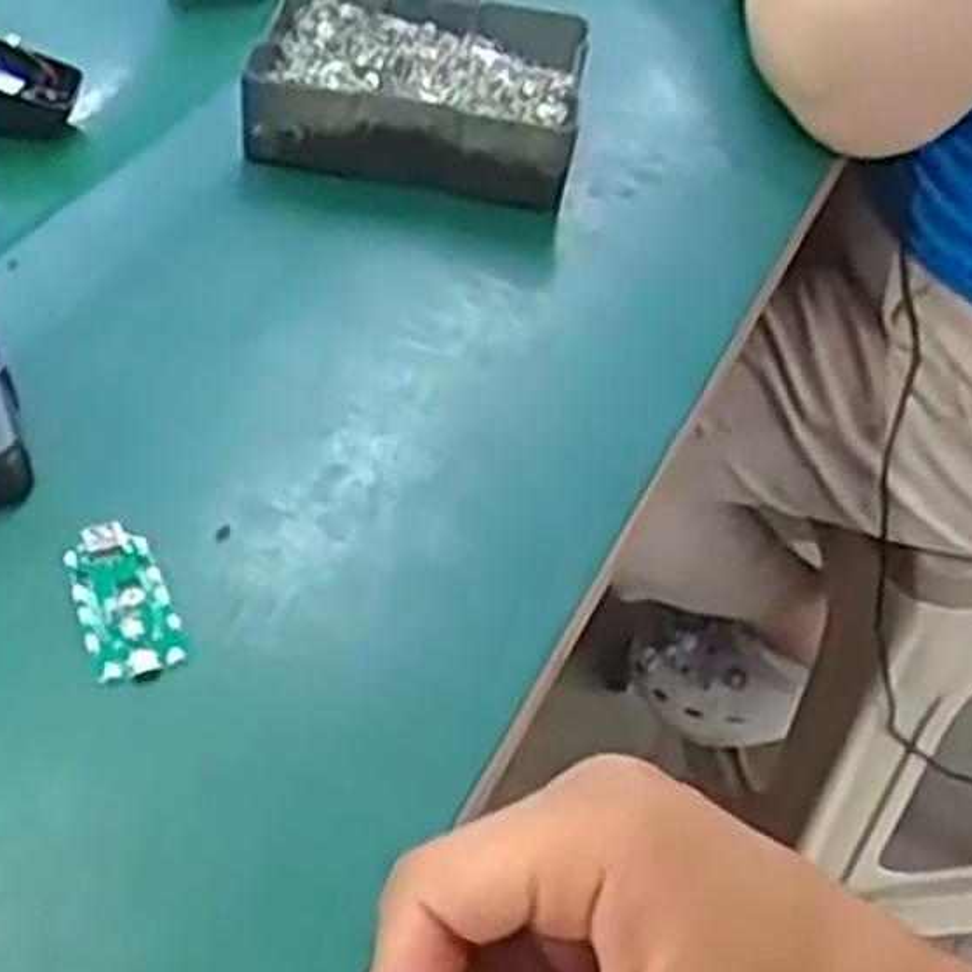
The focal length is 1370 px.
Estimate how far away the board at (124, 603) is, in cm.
47.0
